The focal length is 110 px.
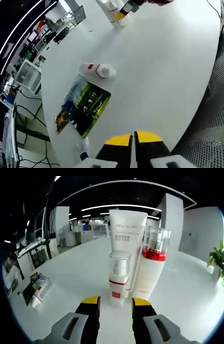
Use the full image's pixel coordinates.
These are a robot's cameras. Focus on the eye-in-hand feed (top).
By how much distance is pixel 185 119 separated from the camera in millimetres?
122

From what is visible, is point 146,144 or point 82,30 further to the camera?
point 82,30

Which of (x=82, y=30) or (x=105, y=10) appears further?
(x=82, y=30)

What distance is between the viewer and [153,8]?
14.21 inches

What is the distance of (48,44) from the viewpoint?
6.097 feet

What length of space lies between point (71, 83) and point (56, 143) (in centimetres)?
19.9

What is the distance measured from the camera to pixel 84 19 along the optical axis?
38.23 inches

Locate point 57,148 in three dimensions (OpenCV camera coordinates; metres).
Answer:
(-0.165, 0.178, 0.234)

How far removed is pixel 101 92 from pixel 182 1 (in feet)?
1.71

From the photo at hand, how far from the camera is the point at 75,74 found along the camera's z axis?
355 millimetres

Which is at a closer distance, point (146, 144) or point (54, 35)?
point (146, 144)

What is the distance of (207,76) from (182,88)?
55 millimetres

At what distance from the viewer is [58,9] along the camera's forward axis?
3.81 m

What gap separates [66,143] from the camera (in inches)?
8.84

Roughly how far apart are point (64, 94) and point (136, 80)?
0.25m

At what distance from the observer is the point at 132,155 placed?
137 mm

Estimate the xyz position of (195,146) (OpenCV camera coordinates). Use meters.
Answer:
(0.111, 0.091, 0.096)
